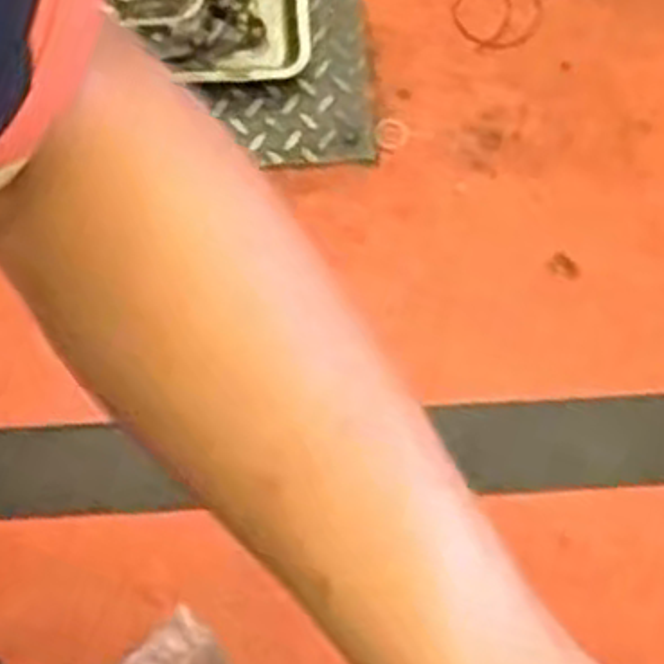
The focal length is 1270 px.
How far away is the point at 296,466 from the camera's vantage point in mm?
329

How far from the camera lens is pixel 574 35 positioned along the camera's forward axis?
5.305 ft

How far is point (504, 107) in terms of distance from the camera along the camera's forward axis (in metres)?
1.579

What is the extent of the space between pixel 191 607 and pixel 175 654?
0.215 feet

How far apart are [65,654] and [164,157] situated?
108.6 centimetres

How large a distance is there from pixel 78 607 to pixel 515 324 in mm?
599

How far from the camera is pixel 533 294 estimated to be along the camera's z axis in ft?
4.994

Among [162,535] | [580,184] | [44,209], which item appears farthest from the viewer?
[580,184]

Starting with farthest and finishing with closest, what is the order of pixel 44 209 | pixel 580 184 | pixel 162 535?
pixel 580 184
pixel 162 535
pixel 44 209

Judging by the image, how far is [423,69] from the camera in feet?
5.200

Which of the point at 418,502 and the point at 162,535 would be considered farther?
the point at 162,535

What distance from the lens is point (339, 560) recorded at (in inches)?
13.02

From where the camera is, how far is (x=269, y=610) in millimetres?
1399

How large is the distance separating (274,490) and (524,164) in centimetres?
127.5

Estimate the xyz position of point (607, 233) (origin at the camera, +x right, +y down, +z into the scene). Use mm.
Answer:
(321, -117, 1534)

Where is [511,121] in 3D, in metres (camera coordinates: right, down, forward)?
(0.218, -0.258, 1.576)

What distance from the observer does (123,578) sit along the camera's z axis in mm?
1353

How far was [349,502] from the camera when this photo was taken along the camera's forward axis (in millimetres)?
330

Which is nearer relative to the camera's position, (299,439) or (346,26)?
(299,439)

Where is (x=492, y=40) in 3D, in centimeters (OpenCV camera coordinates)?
(19.9, -36.4, 160.2)

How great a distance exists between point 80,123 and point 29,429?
3.817ft

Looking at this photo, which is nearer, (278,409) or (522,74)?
(278,409)

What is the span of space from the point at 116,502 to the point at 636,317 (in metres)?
0.632
